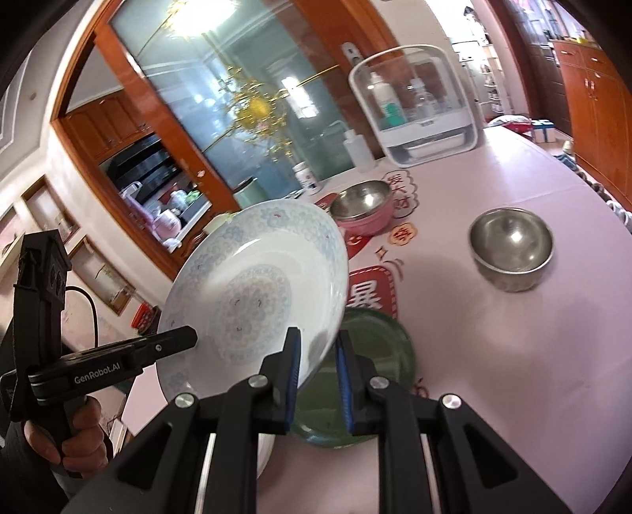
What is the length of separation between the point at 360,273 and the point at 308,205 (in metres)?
0.229

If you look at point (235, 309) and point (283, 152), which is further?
point (283, 152)

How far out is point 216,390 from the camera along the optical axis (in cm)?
14.4

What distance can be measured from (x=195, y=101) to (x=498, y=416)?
109.7 cm

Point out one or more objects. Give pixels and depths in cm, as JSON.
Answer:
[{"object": "plate", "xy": [252, 292], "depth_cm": 18.1}]

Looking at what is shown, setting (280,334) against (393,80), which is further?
(393,80)

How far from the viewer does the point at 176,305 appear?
195 millimetres

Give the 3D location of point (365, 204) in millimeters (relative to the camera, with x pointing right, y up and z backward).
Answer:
(91, 127, -433)

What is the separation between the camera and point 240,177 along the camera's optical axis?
0.863 metres

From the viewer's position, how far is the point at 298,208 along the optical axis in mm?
175

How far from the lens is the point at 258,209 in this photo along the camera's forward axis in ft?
0.647

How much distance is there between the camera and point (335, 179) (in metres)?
0.721

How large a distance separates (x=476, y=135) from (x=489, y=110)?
2.831 m

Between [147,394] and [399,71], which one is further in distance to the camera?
[147,394]

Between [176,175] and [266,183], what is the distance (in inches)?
73.81

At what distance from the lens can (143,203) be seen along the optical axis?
1.688 metres

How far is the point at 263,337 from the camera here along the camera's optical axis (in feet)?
0.513

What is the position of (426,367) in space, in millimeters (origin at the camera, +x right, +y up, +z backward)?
(115, -101, -223)
